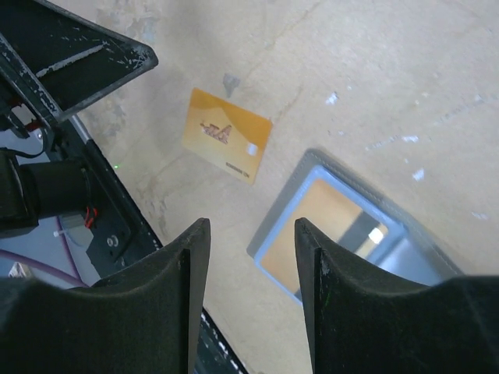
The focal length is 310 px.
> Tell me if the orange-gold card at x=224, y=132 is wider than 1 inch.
yes
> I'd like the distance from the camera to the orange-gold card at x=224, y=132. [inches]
9.9 inches
